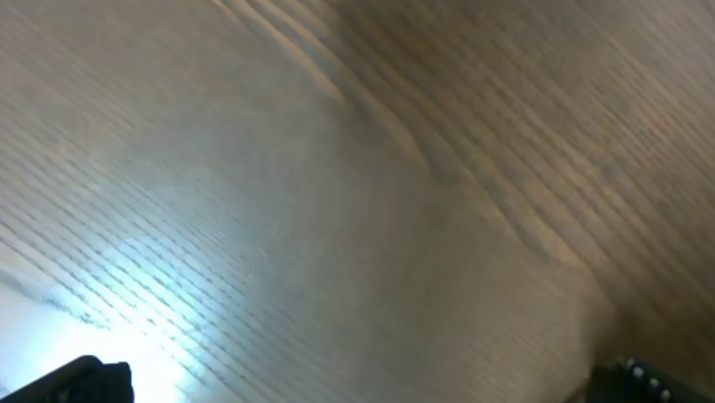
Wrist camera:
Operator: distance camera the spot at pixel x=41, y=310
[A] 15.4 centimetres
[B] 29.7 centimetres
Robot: B
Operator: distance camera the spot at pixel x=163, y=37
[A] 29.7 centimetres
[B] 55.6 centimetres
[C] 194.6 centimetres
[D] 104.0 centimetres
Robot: A
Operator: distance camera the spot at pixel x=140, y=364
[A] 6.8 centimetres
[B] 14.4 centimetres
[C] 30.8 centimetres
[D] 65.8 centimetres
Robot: C
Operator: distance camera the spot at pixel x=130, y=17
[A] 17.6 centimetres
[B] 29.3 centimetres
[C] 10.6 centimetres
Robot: B
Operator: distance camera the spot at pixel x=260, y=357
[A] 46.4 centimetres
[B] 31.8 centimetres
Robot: B
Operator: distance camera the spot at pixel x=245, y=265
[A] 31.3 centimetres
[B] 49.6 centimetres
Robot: A
